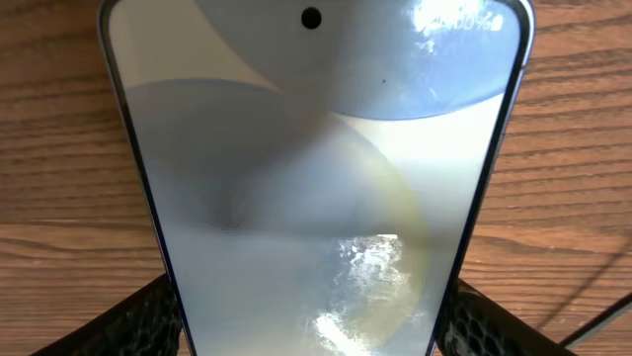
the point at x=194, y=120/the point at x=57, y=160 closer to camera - The point at x=194, y=120
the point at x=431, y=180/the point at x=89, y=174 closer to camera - The point at x=431, y=180
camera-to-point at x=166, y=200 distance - 7.3cm
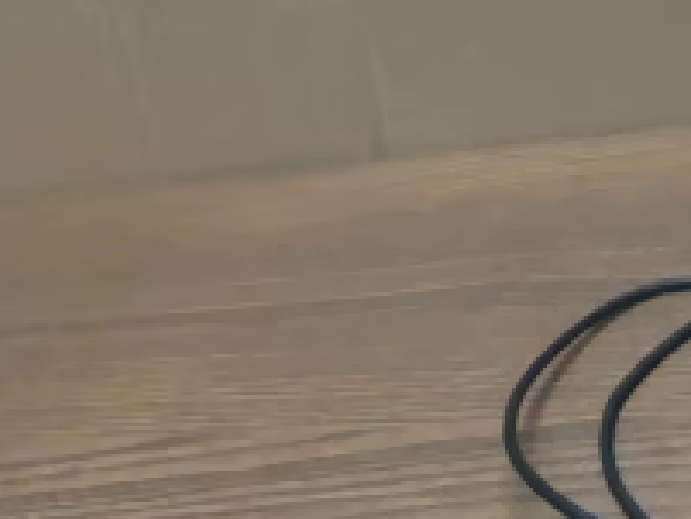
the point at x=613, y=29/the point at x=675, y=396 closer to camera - The point at x=675, y=396
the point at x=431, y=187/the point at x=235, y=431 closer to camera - The point at x=235, y=431
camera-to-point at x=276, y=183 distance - 65.6cm
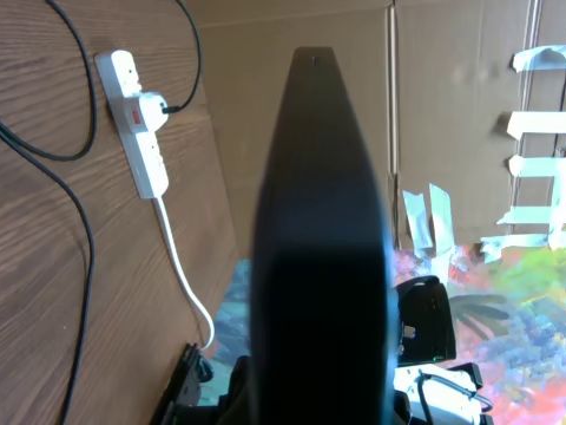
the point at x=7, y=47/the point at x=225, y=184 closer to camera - The point at x=7, y=47
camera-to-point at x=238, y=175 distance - 101.0cm
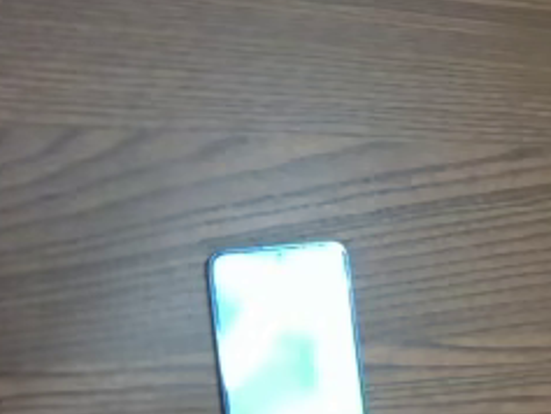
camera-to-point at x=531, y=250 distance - 45.9cm
